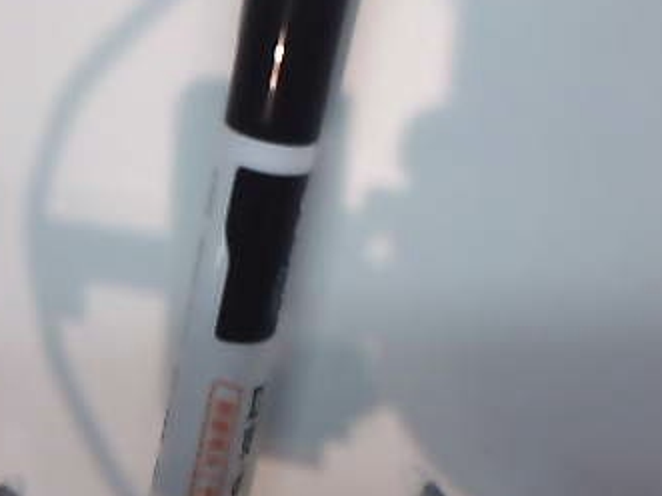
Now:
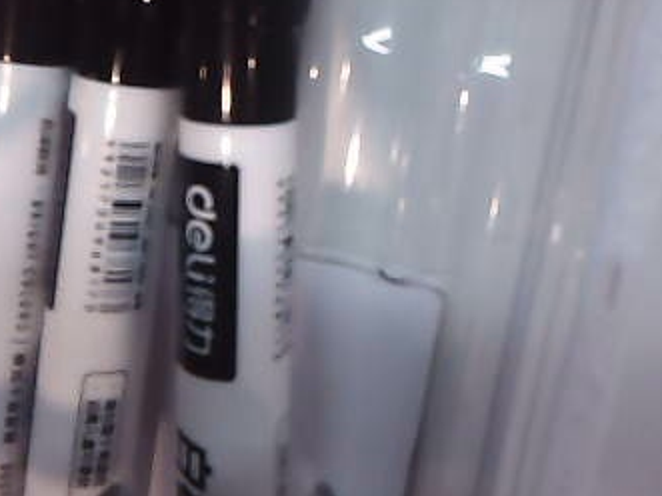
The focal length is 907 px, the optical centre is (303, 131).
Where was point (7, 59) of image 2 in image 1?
out of view
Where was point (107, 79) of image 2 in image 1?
out of view
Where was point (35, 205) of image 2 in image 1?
out of view
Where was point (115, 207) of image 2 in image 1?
out of view
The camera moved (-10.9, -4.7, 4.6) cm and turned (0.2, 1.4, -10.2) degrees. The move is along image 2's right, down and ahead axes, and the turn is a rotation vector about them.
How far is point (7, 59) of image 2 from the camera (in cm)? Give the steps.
In image 1: out of view, so can't triangulate
Estimated depth ~ 11.8 cm
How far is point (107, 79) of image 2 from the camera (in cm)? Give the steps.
In image 1: out of view, so can't triangulate
Estimated depth ~ 11.3 cm
